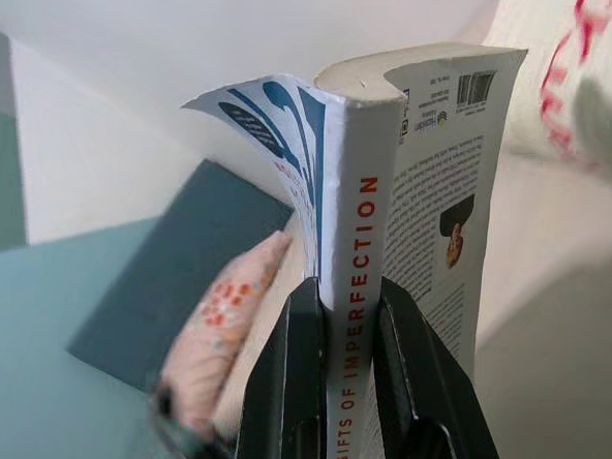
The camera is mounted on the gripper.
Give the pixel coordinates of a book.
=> [378, 237]
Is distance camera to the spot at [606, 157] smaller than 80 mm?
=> No.
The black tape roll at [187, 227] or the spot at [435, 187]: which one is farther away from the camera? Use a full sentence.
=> I can't tell, because I don't see any black tape roll.
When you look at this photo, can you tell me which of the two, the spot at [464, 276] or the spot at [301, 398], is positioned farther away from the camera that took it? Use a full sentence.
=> Between the spot at [301, 398] and the spot at [464, 276], the one that lies farther from the camera is the spot at [464, 276].
